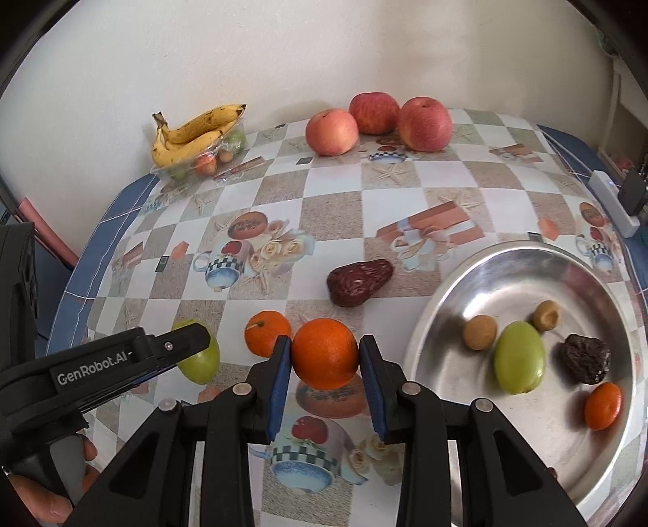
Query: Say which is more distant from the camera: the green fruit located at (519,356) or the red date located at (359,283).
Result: The red date.
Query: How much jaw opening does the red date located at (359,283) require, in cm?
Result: ~2.9 cm.
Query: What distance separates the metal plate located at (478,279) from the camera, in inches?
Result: ~6.4 in.
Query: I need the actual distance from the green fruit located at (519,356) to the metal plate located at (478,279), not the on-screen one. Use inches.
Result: ~2.6 in.
